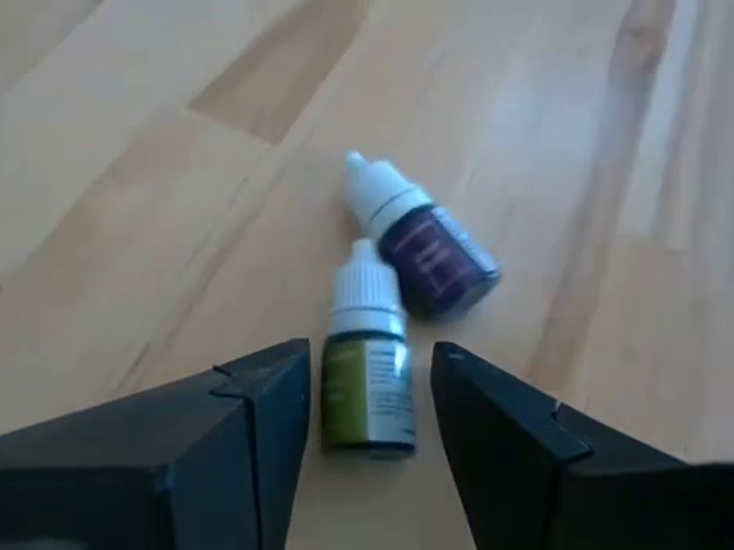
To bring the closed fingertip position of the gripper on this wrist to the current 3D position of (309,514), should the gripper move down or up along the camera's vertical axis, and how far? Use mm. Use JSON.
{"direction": "down", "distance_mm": 30}

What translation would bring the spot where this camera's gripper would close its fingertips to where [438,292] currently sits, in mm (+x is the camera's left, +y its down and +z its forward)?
(-13, -15, 1)

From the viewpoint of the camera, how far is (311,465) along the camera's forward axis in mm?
104

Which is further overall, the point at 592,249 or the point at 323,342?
the point at 592,249

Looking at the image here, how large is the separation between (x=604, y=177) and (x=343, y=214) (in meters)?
0.077

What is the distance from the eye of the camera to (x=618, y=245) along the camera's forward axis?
13.8 cm

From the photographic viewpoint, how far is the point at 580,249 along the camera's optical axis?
136 millimetres

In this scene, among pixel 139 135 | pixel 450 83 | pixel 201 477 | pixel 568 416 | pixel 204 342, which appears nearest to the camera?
pixel 201 477

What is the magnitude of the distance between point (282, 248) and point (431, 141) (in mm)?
55

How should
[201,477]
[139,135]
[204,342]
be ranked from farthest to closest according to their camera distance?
[139,135] > [204,342] > [201,477]

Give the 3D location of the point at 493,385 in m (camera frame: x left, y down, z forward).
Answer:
(-0.021, 0.018, 0.083)

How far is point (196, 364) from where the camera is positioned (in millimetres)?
110

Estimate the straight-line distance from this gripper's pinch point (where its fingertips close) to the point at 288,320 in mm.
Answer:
24

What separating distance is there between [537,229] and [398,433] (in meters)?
0.071

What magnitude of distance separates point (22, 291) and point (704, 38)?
226 mm

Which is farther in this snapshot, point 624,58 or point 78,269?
point 624,58

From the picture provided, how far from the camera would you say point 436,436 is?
0.360ft

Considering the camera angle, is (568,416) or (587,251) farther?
(587,251)

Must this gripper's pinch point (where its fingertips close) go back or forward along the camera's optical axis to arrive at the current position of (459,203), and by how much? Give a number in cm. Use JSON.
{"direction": "forward", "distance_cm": 2.8}

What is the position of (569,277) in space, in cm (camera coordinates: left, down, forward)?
(-5.2, 0.1, 13.1)

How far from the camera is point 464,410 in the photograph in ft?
0.286

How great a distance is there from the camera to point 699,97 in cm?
16.6

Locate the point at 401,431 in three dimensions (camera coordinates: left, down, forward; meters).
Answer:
(-0.007, 0.031, 0.097)

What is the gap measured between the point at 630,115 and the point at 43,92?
178mm

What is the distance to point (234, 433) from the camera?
2.36 inches

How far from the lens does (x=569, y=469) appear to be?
59mm

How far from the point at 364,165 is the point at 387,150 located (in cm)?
1.4
